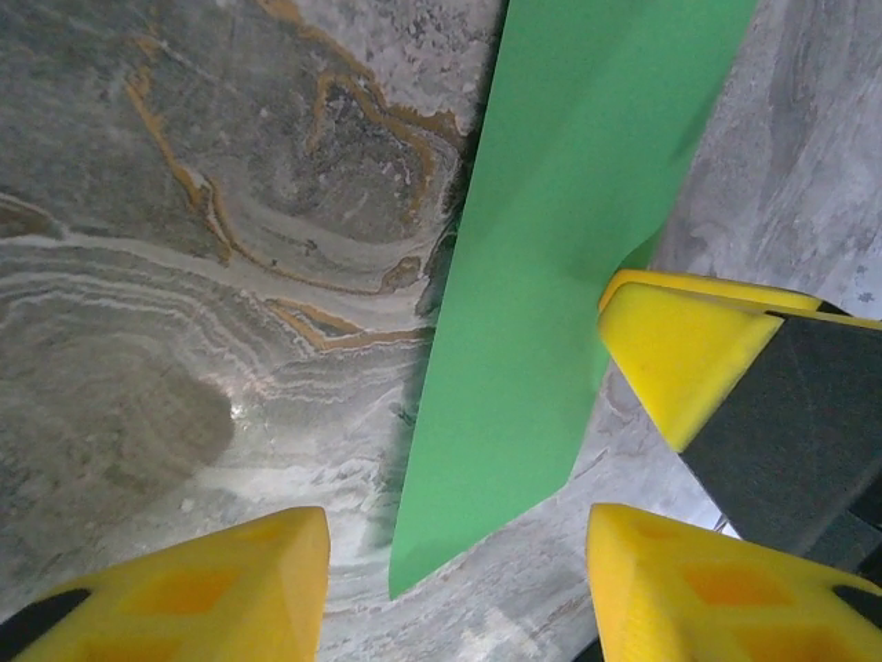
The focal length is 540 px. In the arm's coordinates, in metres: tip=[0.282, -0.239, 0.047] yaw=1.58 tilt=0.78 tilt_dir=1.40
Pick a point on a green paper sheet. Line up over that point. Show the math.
Green paper sheet: at (608, 86)
Where the gripper would land: (341, 435)
Error right in the image ≈ 0.081 m
Error up in the image ≈ 0.059 m
Image right, in the arm's axes = (cos(yaw), sin(yaw)) = (cos(1.58), sin(1.58)) = (-0.009, 1.000)
Image up, in the arm's axes = (-sin(yaw), cos(yaw)) = (-1.000, -0.009)
Move = error right · image right + error up · image up = 0.081 · (-0.009, 1.000) + 0.059 · (-1.000, -0.009) = (-0.060, 0.080) m
New position = tip + move = (0.282, -0.239) + (-0.060, 0.080) = (0.222, -0.159) m
Length of the move = √((-0.060)² + 0.080²) = 0.100 m
Lined up to begin with (within 0.02 m)? 0.100 ≥ 0.02, so no
